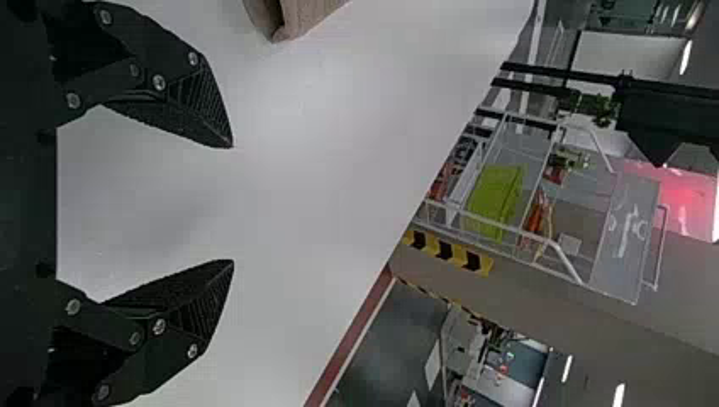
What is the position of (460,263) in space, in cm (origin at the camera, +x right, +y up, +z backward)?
(60.9, -39.5, -235.4)

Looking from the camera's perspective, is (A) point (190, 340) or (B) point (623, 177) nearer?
(A) point (190, 340)

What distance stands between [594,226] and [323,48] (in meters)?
2.419

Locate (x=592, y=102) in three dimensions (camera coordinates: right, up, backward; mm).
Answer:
(4277, 1870, -6867)

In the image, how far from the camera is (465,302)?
277.6cm

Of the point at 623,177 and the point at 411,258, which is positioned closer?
the point at 623,177

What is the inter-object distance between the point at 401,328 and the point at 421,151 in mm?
3730

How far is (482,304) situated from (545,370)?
614.4 centimetres

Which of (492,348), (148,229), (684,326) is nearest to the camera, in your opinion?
(148,229)

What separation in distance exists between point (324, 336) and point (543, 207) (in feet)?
4.768

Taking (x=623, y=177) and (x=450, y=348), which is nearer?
(x=623, y=177)

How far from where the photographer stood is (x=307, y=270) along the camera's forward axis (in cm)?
42.8

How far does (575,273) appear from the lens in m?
1.629

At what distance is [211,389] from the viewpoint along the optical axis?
343mm

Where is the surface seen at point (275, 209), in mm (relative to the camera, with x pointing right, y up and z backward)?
(-83, -7, -342)

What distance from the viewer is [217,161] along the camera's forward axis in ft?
0.881

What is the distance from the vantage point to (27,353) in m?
0.089

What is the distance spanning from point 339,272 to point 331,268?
27 millimetres

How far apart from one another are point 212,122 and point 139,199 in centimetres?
8.9

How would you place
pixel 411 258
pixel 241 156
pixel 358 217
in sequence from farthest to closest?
pixel 411 258
pixel 358 217
pixel 241 156

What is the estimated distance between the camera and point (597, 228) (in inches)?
87.80

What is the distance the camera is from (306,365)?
501 mm

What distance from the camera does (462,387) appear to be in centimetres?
811.4
